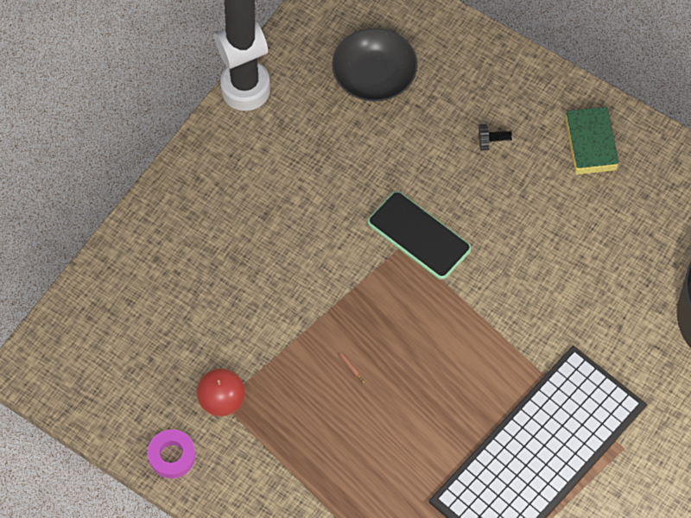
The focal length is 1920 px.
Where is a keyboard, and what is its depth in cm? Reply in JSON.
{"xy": [542, 445], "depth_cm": 256.7}
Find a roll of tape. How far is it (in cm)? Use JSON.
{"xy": [171, 467], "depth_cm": 255.5}
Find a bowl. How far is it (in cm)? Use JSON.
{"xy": [374, 64], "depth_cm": 284.0}
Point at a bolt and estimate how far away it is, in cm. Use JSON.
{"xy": [491, 136], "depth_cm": 276.4}
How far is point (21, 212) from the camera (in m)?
3.432
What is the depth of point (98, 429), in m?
2.599
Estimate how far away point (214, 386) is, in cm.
255.8
